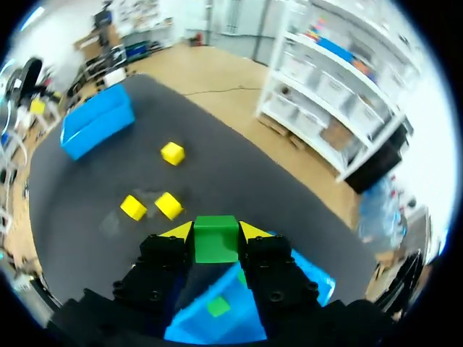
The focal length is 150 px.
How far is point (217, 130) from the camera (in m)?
0.369
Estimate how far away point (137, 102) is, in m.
0.419
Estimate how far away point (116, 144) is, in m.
0.325
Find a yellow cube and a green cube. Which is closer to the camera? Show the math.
Yellow cube: pixel (172, 152), depth ≈ 29.0 cm
Green cube: pixel (215, 231), depth ≈ 10.4 cm
Depths: 10.4 < 29.0
Closer: green cube
